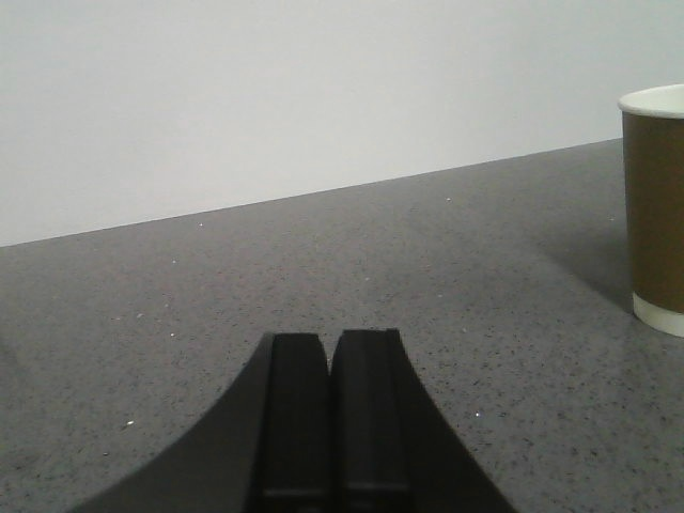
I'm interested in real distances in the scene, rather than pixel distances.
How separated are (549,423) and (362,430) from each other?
0.685 feet

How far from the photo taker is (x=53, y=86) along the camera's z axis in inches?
23.69

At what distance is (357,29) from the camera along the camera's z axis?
0.630 metres

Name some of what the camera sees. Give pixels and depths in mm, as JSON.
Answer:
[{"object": "cup", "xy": [654, 204], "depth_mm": 289}]

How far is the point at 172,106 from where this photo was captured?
2.067 feet

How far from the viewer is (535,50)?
0.666 meters

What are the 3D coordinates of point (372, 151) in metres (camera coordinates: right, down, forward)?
(0.056, -0.108, 0.684)

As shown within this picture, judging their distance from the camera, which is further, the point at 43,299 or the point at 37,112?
the point at 37,112

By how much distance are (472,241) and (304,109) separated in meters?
0.290

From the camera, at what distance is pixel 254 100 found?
642 mm

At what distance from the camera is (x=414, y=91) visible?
0.664m

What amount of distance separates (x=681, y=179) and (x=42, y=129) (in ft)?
2.048

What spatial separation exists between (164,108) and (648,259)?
20.68 inches

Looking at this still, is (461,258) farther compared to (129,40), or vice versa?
(129,40)

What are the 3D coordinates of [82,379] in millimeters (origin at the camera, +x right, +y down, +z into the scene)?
(-157, 93, 339)

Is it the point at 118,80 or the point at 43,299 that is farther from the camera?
the point at 118,80

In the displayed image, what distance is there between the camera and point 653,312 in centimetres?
31.3

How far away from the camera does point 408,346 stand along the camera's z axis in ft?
1.082
